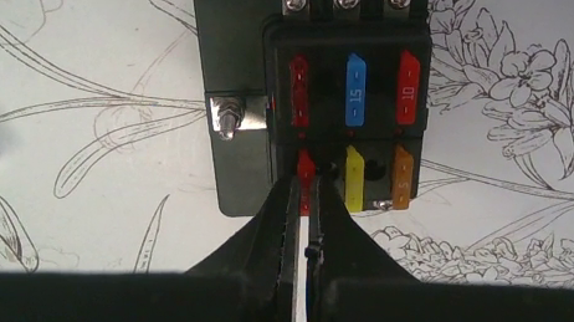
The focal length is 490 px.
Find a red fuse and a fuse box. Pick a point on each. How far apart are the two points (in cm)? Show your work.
Red fuse: pixel (409, 64), depth: about 14.0 cm
Fuse box: pixel (314, 61), depth: about 14.0 cm
Gap across the image: about 2.7 cm
Depth gap = 14.0 - 14.0 = 0.0 cm
Total distance = sqrt(gap across the image^2 + depth gap^2) = sqrt(2.7^2 + 0.0^2) = 2.7 cm
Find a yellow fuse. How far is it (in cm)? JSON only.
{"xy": [353, 169], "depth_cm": 14.9}
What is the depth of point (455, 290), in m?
0.034
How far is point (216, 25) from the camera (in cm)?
14.8
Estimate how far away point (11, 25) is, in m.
0.149
